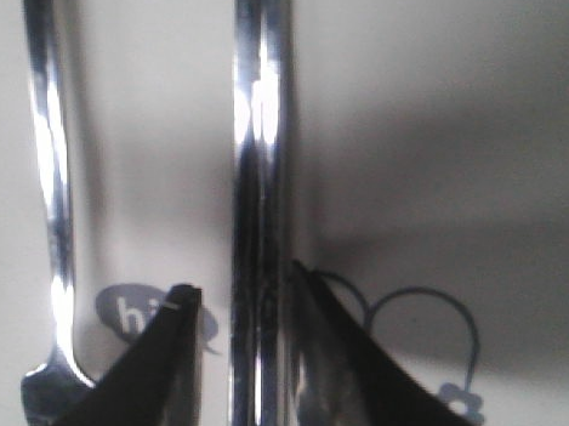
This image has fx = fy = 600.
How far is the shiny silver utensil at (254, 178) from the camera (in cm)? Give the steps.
Real span ≈ 1.0 cm
Edge pixels: (235, 178), (283, 178)
Apparent span = 283 - 235 = 48 px
Distance = focal length × real span / apparent span = 600 × 1.0 / 48 = 12.5 cm
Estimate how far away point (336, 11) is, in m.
0.113
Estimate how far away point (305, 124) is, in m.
0.122
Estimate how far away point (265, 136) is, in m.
0.123
